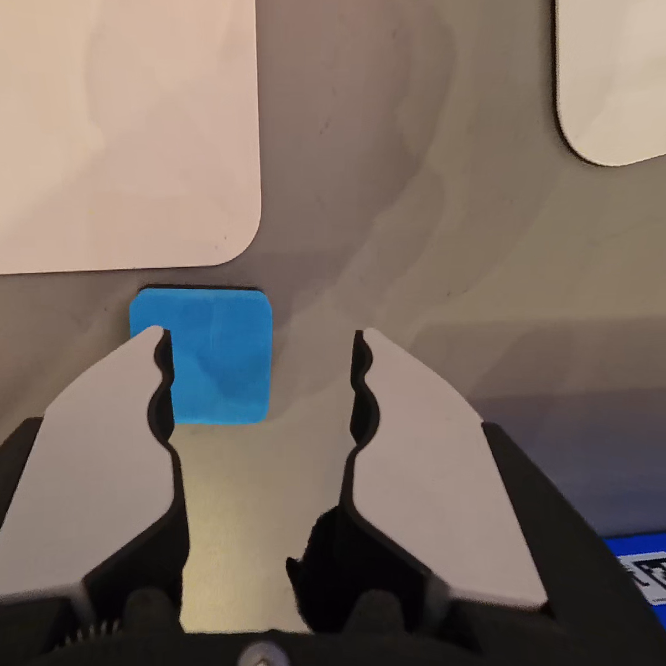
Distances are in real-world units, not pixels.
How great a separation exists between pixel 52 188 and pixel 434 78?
0.141m

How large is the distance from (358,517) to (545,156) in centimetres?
17.5

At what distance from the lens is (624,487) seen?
0.261 m

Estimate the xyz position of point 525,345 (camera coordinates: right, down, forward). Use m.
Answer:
(0.084, 0.006, 0.218)

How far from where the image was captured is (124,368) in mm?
99

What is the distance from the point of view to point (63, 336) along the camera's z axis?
0.158 metres

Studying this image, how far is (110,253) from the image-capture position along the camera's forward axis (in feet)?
0.508

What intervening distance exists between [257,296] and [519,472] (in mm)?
102

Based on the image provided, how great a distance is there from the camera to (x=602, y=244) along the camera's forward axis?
214 mm

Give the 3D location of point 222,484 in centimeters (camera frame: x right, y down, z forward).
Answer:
(-5.2, 6.9, 19.4)

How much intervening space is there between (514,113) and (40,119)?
0.559ft

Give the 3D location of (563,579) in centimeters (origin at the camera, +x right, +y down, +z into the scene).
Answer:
(3.2, 3.5, 6.8)

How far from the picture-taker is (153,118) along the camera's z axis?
0.488ft

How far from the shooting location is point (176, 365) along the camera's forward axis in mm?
154

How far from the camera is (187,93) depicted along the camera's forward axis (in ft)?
0.493

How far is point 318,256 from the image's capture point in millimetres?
179
